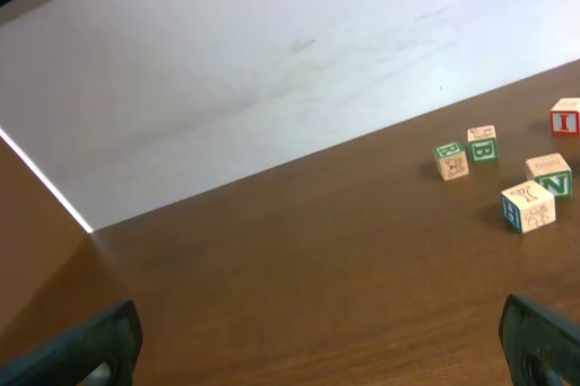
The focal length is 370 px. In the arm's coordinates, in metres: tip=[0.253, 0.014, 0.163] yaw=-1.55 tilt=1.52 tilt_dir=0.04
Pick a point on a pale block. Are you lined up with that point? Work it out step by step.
Pale block: pixel (527, 199)
Going straight down, the gripper lands: below the image
Offset right in the image: about 0.133 m
Offset up in the image: about 0.200 m
Image right, in the arm's axes = (cos(yaw), sin(yaw)) = (cos(-1.55), sin(-1.55)) = (0.021, -1.000)
Image up, in the arm's axes = (-sin(yaw), cos(yaw)) = (1.000, 0.021)
Move = offset right * image right + offset up * image up = 0.133 * (0.021, -1.000) + 0.200 * (1.000, 0.021) = (0.203, -0.129) m
Goal = tip + move = (0.253, 0.014) + (0.203, -0.129) = (0.456, -0.115) m
Distance to move = sqrt(0.203^2 + (-0.129)^2) = 0.241 m
Lined up (within 0.02 m)? 0.241 >= 0.02, so no
